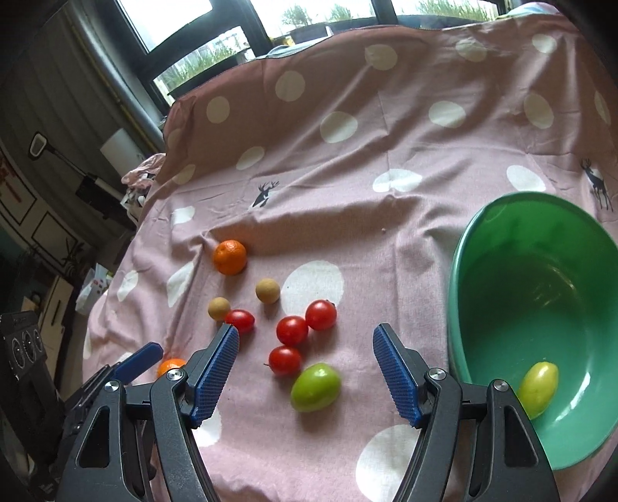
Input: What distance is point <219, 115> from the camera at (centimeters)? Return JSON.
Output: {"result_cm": 46.3}
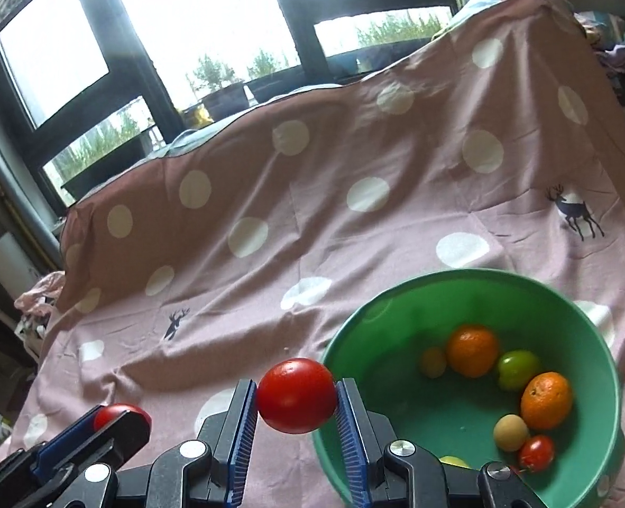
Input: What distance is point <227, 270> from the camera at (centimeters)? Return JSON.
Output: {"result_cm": 49.2}
